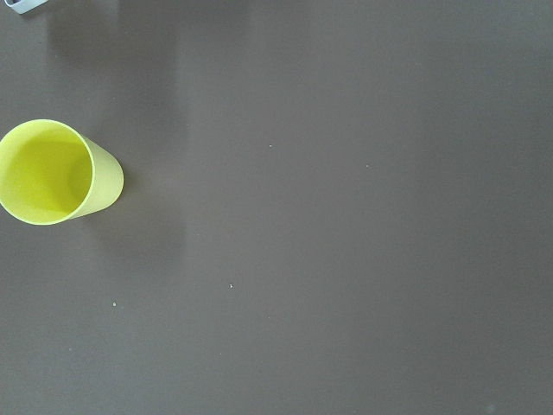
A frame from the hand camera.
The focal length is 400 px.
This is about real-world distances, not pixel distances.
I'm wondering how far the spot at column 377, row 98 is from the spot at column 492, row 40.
approximately 11.8 centimeters
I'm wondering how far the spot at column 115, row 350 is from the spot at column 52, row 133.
approximately 19.4 centimeters
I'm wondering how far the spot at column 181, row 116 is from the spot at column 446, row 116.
approximately 23.7 centimeters
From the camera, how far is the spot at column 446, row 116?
approximately 36.1 centimeters
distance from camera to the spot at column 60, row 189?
approximately 34.4 centimeters
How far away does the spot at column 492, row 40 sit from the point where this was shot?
approximately 36.2 centimeters
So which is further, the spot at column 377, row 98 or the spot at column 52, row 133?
the spot at column 377, row 98
